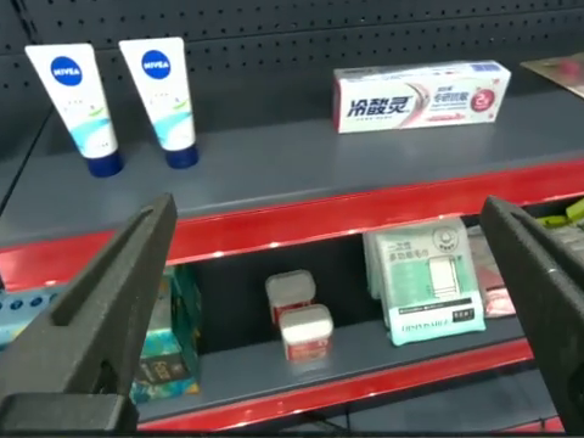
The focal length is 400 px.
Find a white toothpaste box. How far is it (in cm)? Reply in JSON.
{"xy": [449, 93], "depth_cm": 42.7}
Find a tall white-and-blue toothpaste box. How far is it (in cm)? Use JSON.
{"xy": [65, 61], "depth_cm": 33.5}
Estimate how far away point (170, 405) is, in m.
0.62
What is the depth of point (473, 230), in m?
0.89
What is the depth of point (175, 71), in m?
0.35
